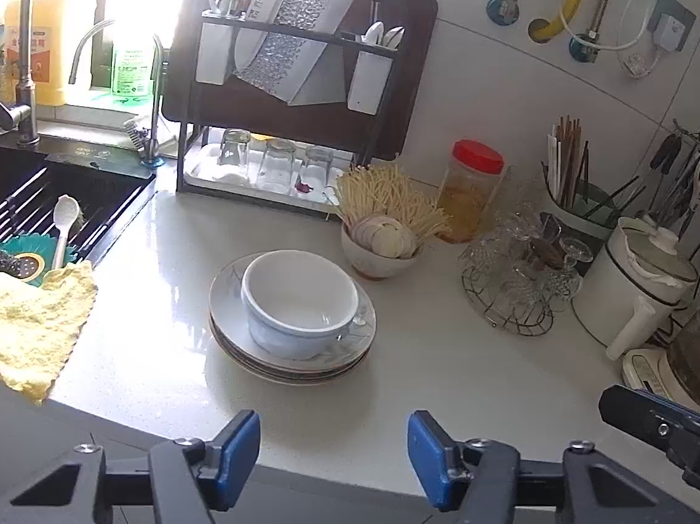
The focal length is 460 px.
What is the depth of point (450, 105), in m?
0.737
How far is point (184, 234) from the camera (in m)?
0.634
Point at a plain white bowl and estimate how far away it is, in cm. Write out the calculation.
Position in the image: (374, 267)
Edges: (342, 248), (408, 267)
Apparent span = √((408 − 342)² + (267 − 248)²) = 69 px
Actual span ≈ 9.3 cm
Distance from the camera = focal length × actual span ÷ apparent span = 460 × 9.3 ÷ 69 = 62.0 cm
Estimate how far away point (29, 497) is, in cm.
7.1
